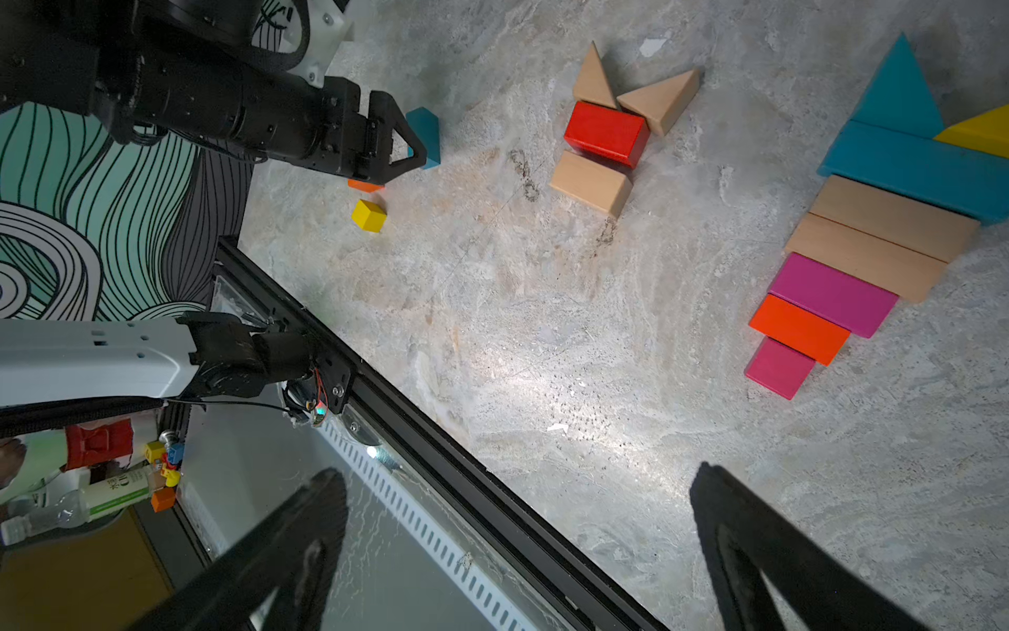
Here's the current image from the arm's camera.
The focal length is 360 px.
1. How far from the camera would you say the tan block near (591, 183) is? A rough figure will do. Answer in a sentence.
I'd say 287 millimetres.
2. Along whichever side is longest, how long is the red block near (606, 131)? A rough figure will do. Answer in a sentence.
I'd say 64 millimetres.
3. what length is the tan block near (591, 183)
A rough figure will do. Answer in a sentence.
It measures roughly 63 millimetres.
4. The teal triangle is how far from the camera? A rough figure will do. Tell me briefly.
Somewhere near 207 millimetres.
